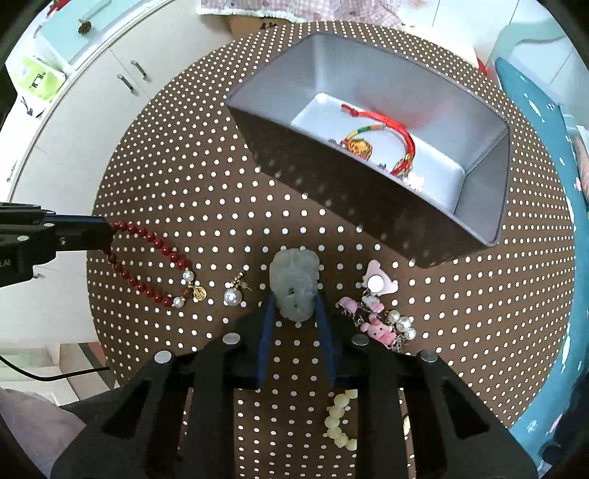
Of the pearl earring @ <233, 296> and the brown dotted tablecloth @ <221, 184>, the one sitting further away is the brown dotted tablecloth.
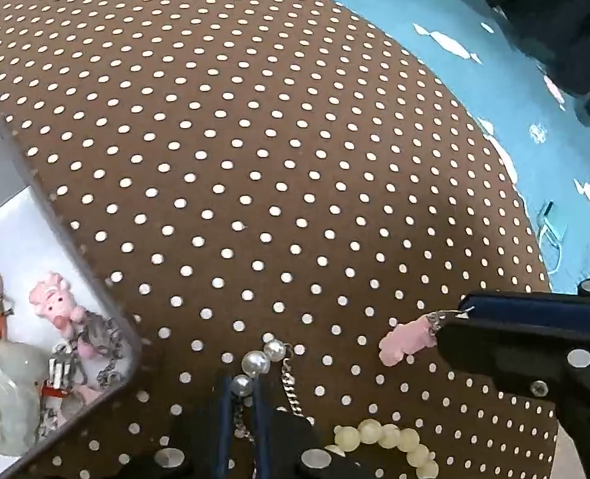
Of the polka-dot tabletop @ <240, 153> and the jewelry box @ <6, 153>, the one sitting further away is the polka-dot tabletop.
